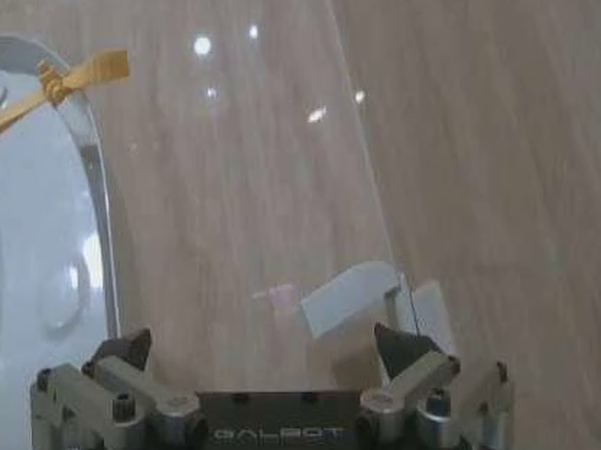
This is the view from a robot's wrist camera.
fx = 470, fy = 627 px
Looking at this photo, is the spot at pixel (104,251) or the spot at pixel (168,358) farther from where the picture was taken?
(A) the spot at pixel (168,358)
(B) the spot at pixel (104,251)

(A)

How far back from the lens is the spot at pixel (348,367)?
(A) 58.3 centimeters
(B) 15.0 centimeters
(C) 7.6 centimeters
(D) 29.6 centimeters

(A)

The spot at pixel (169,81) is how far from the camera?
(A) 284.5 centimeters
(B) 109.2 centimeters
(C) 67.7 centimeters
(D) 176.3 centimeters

(C)

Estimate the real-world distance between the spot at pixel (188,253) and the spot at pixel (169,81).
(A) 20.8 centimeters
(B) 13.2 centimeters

(A)

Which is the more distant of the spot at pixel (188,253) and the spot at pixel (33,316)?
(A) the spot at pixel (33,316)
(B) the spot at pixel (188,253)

(B)

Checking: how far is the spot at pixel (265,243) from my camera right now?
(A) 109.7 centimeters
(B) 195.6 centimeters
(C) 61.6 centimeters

(C)

